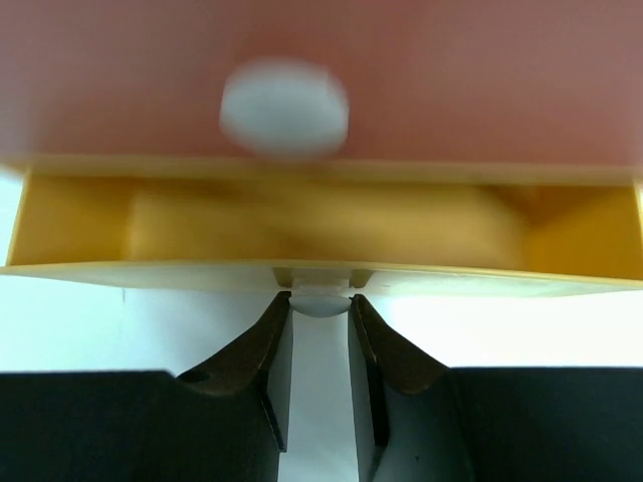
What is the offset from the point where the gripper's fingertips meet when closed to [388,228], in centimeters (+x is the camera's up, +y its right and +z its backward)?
(2.9, 2.9, -2.4)

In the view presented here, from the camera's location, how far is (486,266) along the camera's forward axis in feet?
0.56

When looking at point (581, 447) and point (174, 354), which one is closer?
point (581, 447)

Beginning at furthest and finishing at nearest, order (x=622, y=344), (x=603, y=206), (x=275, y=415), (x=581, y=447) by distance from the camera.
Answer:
(x=622, y=344) > (x=603, y=206) > (x=275, y=415) > (x=581, y=447)

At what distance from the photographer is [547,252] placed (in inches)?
6.21

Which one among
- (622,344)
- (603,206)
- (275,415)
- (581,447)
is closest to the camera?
(581,447)

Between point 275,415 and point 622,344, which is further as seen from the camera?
point 622,344

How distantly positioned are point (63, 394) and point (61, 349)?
0.17 m

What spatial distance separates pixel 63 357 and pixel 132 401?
0.574 feet

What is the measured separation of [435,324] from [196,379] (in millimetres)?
118

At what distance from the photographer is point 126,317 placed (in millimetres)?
174

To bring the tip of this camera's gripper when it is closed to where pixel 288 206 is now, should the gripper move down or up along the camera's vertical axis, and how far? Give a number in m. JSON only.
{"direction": "up", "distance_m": 0.039}

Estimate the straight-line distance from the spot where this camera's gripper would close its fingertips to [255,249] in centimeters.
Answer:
4.2

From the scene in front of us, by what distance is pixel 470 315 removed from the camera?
0.17 m

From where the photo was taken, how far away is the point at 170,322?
17.3 centimetres

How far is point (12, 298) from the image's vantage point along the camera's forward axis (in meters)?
0.18

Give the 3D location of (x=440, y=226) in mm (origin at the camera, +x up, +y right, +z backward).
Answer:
(9, 49, -173)

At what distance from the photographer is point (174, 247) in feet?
0.56

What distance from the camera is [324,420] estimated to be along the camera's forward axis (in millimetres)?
164

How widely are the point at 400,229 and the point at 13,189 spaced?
186 millimetres

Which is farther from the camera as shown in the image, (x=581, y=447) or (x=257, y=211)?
(x=257, y=211)

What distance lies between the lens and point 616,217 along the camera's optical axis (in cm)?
12.1

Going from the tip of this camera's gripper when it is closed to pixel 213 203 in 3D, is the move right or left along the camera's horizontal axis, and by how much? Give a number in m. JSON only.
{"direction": "left", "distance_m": 0.048}

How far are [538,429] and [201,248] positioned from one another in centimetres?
15.9

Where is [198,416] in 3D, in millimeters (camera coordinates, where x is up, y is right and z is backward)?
(-20, -15, -45)

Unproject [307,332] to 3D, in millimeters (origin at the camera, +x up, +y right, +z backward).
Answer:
(-38, -9, -171)

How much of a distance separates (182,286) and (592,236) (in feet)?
0.50
